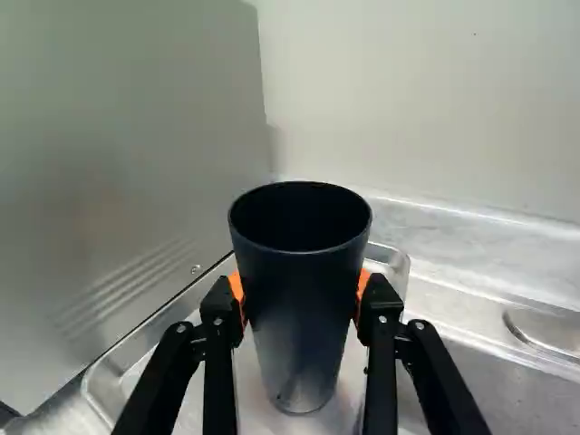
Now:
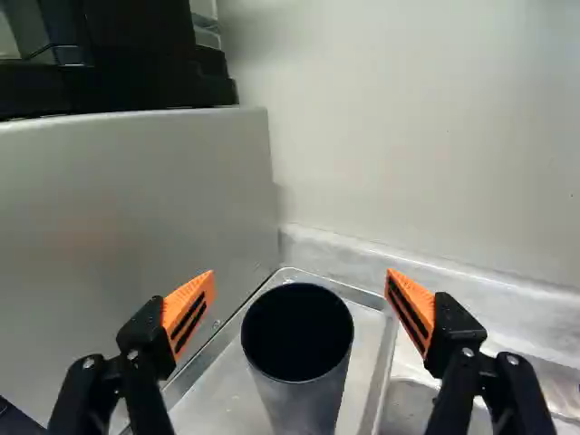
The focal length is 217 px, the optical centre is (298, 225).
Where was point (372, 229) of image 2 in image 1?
[379, 172]
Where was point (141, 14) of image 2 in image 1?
out of view
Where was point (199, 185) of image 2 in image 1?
[166, 73]
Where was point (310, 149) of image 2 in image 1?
[308, 73]
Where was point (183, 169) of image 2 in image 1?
[142, 39]
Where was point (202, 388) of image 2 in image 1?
hidden
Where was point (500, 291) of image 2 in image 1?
[526, 234]
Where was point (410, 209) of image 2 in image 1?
[424, 142]
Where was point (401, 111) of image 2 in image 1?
[421, 11]
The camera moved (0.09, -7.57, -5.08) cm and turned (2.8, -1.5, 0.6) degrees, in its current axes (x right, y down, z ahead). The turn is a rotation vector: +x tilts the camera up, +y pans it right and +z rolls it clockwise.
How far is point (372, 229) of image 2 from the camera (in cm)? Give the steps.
Same point in image 1: (379, 172)
Lens distortion: small
With the camera's turn undone = (379, 172) rotated by (-2.8, 1.5, -0.6) degrees = (384, 182)
Parallax in y = 182 - 229 = -47 px
Pixels from centre = 182 - 225 = -43 px
Depth = (focal length * move down - pixels from centre * move ahead) / parallax = (217 * (-7.57) - (-43) * (-5.08)) / (-47) = (-1642.69 - 218.44) / (-47) = -1861.13 / (-47) = 39.6 cm
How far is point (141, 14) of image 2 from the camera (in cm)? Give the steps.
Same point in image 1: out of view, so can't triangulate
Depth ≈ 18.9 cm
